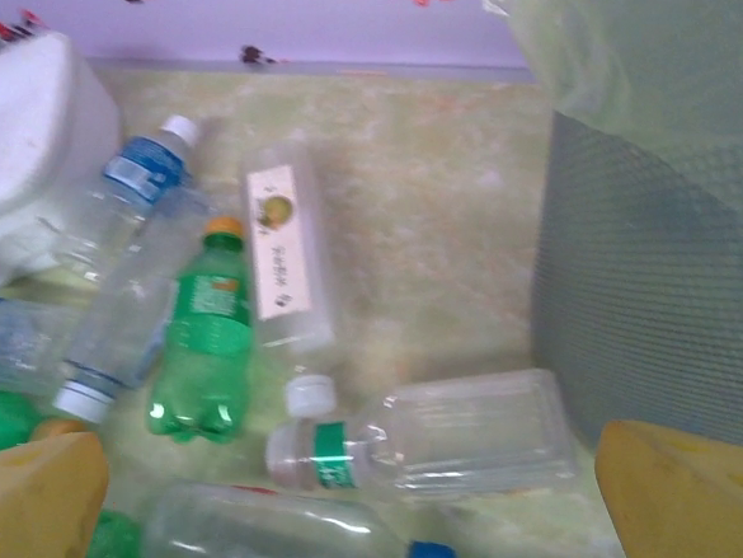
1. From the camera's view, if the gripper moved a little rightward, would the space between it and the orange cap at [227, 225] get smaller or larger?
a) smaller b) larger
b)
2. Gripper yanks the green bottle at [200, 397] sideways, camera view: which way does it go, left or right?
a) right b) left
a)
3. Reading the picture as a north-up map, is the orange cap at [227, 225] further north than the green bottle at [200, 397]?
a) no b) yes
b)
